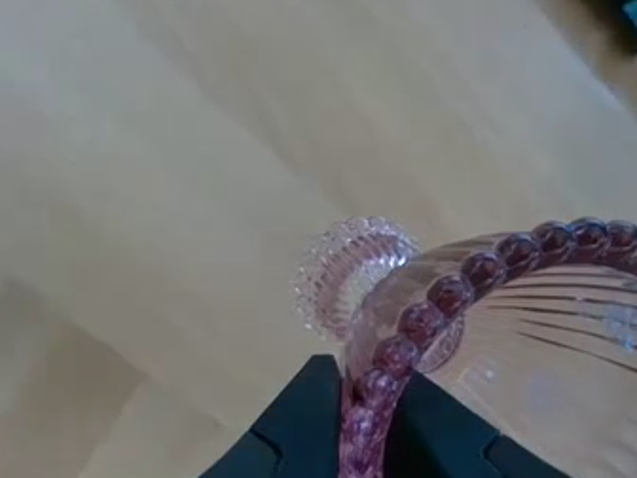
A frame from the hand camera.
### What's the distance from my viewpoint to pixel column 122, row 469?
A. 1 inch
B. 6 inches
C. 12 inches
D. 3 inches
C.

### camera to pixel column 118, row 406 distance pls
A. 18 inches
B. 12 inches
B.

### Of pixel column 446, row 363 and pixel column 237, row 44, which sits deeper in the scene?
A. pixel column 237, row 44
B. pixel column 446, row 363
A.

